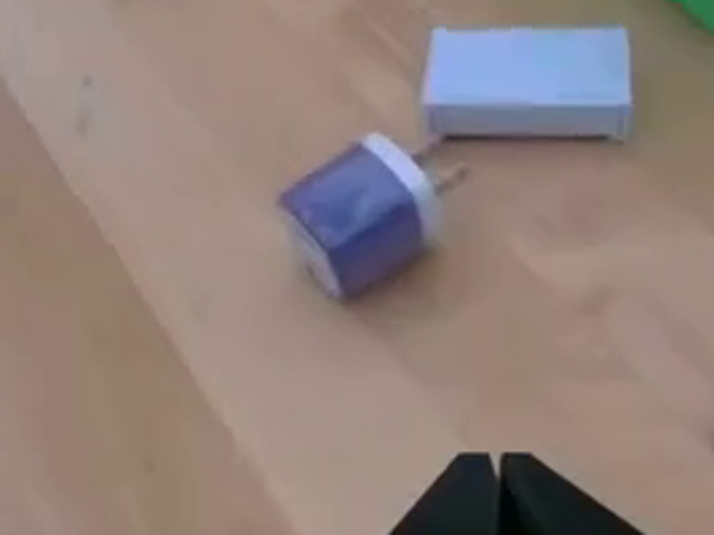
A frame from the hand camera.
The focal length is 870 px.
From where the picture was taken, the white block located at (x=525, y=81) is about 26.1 cm away.
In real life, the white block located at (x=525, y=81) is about 6.2 cm long.
